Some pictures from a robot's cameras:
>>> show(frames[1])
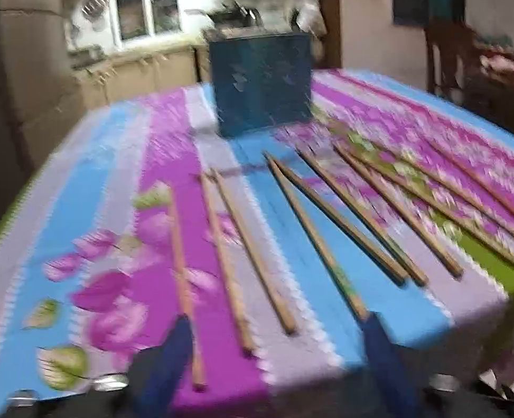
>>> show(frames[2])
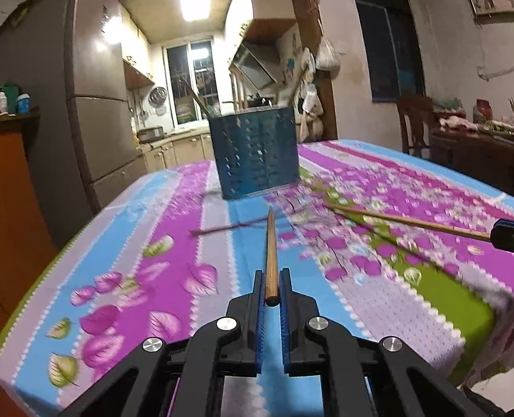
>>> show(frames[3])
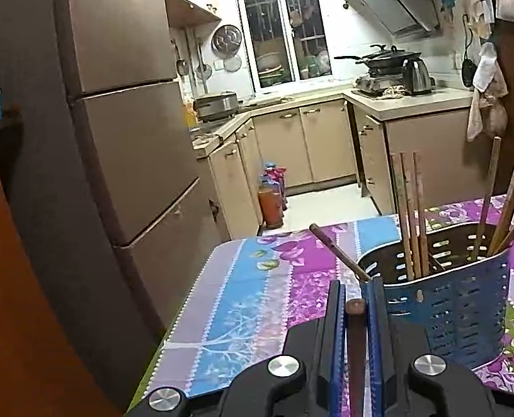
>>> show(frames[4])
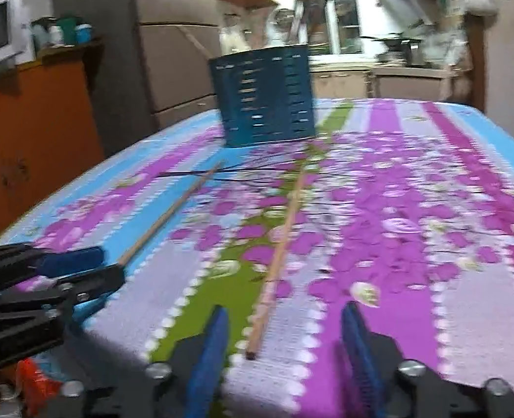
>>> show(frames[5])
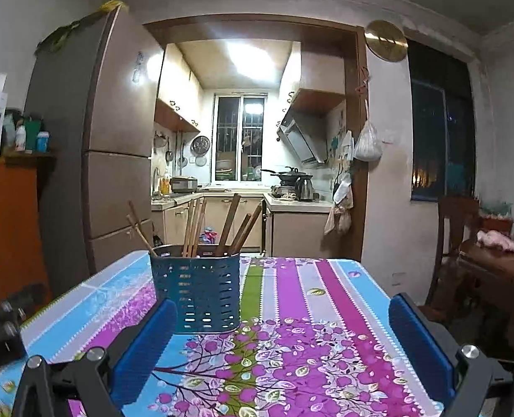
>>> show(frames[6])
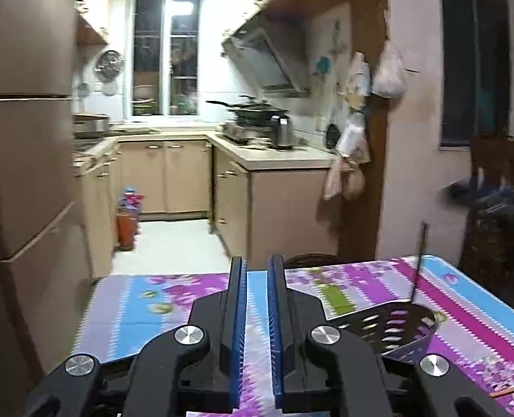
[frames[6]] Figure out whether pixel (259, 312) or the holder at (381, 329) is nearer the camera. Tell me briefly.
the holder at (381, 329)
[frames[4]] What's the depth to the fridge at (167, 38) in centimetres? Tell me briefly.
Depth: 100.1 cm.
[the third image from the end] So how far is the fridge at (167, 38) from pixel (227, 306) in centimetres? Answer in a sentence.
I get 115.9 cm.
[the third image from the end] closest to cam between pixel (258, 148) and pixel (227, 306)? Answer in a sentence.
Pixel (227, 306) is nearer.
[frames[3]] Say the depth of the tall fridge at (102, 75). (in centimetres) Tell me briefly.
Looks like 83.7 cm.
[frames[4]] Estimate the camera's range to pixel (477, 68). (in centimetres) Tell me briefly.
Depth: 108.3 cm.
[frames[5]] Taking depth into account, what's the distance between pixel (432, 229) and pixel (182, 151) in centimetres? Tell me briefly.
Estimated: 324.1 cm.
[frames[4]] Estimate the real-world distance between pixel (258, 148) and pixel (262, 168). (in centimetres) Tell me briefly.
Just about 9.2 cm.
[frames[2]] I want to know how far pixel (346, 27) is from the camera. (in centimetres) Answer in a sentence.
I'd say 132.1 cm.
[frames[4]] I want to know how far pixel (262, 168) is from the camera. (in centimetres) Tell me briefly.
Looks like 34.3 cm.
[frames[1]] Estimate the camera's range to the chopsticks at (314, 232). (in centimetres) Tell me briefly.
Approximately 24.4 cm.
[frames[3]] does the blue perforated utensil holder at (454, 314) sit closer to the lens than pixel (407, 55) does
yes
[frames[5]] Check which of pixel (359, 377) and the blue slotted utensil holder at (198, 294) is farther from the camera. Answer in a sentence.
The blue slotted utensil holder at (198, 294), it's more distant.
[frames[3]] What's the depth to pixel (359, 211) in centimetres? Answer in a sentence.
Its depth is about 261.7 cm.
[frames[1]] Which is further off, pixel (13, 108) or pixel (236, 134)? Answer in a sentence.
Pixel (13, 108) is the farther one.
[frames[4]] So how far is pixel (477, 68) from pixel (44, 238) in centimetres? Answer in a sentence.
I'd say 172.4 cm.
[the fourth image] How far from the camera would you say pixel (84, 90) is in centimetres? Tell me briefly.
95.8 cm or so.
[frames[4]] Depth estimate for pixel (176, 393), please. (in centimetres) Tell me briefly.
Estimated at 6.8 cm.
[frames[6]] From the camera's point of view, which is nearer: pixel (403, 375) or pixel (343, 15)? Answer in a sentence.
That's pixel (403, 375).
